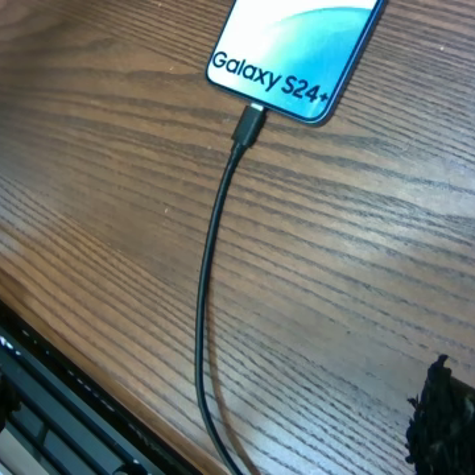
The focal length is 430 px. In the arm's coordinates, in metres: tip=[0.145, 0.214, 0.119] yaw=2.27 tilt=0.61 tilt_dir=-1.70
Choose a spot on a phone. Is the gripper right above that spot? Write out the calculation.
Phone: at (292, 41)
Where the gripper would land: (327, 308)
Error right in the image ≈ -0.017 m
Error up in the image ≈ 0.134 m
Image right, in the arm's axes = (cos(yaw), sin(yaw)) = (cos(2.27), sin(2.27)) = (-0.644, 0.765)
Image up, in the arm's axes = (-sin(yaw), cos(yaw)) = (-0.765, -0.644)
Move = error right · image right + error up · image up = -0.017 · (-0.644, 0.765) + 0.134 · (-0.765, -0.644) = (-0.092, -0.099) m
Target = tip + move = (0.145, 0.214) + (-0.092, -0.099) = (0.053, 0.115) m
Distance to move = √((-0.092)² + (-0.099)²) = 0.135 m
Lined up (within 0.02 m)? 0.135 ≥ 0.02, so no
